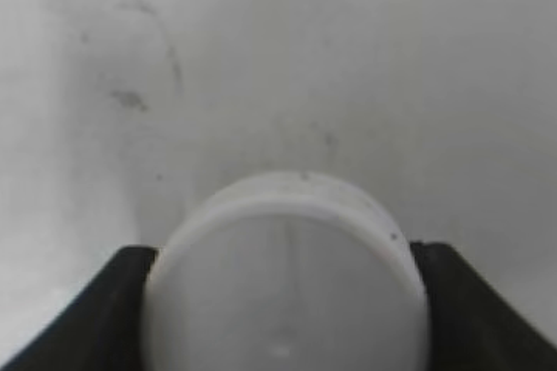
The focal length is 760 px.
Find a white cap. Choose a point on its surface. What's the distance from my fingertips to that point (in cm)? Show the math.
Where the fingertips would meet: pixel (285, 300), depth ≈ 12.1 cm
White cap: pixel (287, 323), depth ≈ 10.1 cm
Ahead = object depth − fingertip depth = 10.1 − 12.1 = -2.0 cm
Right of the fingertips ≈ 0.0 cm
Down from the fingertips ≈ -0.1 cm
Straight-line distance = √(ahead² + right² + down²) = √((-2.0)² + 0.0² + (-0.1)²) = 2.0 cm
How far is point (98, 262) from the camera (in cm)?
12.6
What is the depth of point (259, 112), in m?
0.117
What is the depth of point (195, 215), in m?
0.106
